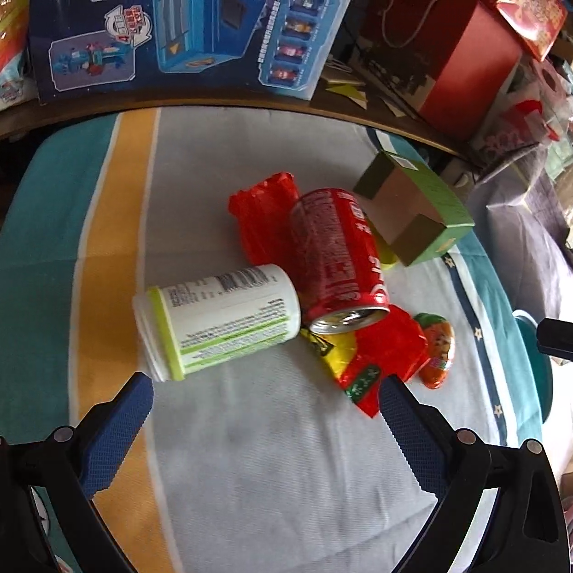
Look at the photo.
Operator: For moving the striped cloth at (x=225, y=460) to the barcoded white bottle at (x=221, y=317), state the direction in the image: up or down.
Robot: up
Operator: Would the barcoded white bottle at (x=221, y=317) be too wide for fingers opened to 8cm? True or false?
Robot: false
